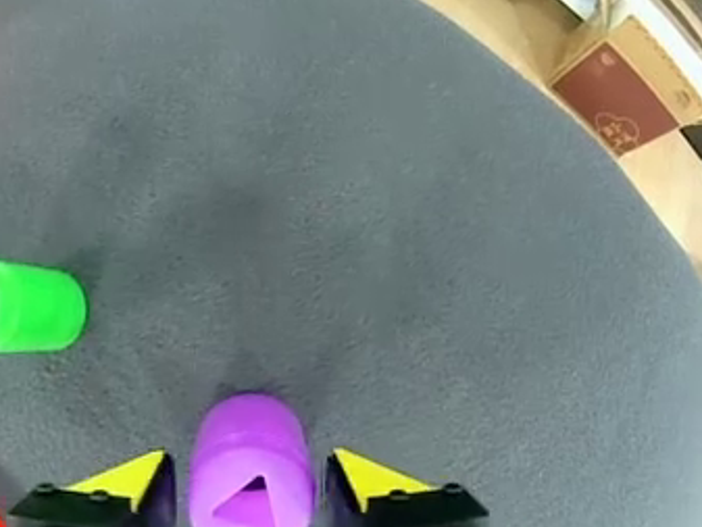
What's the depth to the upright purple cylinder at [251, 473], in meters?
0.092

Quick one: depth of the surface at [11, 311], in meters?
0.089

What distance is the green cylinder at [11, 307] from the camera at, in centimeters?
8.9

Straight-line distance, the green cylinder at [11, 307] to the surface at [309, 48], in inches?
5.5

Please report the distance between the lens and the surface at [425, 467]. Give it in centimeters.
15.0

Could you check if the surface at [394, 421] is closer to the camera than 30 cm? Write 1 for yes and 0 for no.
1

